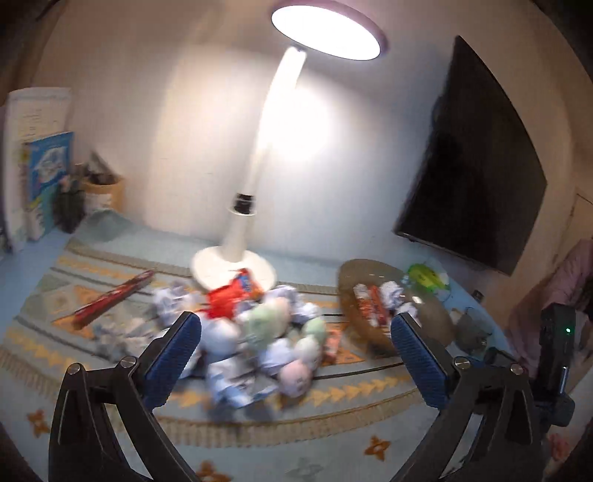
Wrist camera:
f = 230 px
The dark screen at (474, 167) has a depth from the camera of 41 cm.
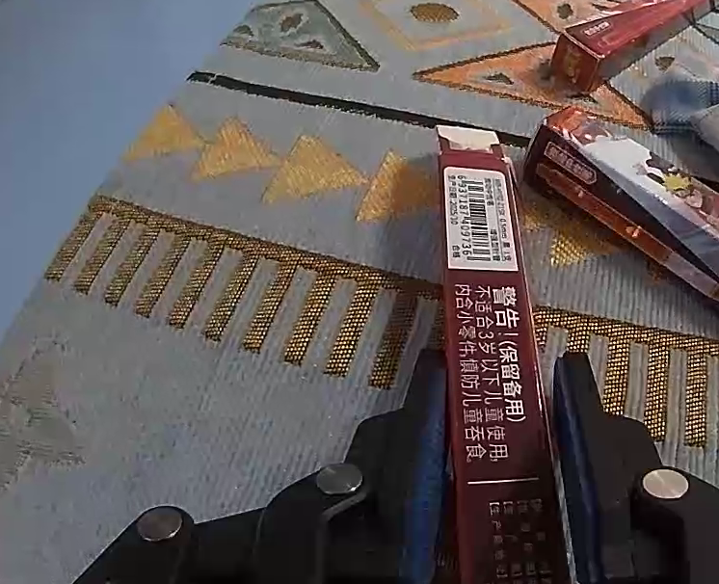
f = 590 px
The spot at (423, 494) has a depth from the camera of 9 cm.
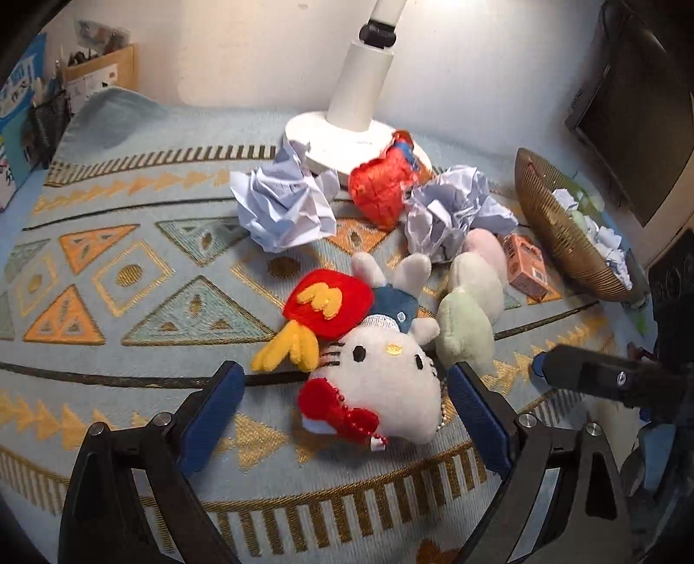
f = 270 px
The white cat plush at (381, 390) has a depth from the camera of 9 cm.
